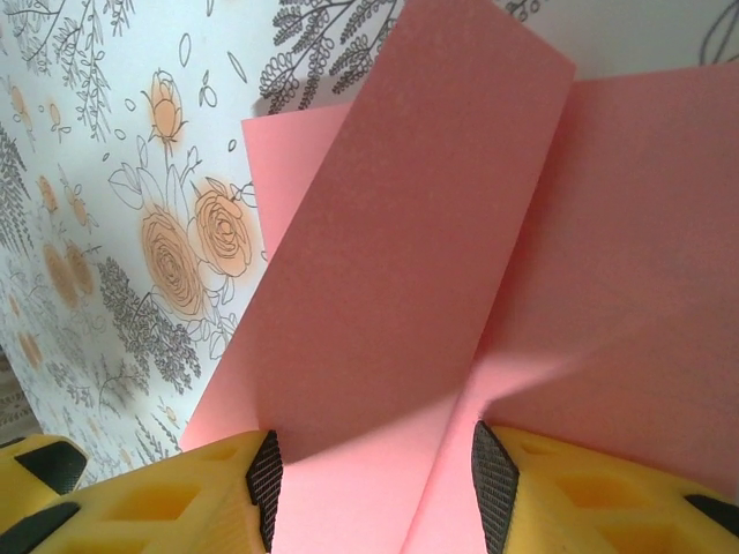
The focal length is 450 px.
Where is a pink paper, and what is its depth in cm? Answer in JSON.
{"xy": [348, 358], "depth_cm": 8.2}
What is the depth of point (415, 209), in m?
0.070
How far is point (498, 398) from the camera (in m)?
0.088
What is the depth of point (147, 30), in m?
0.123
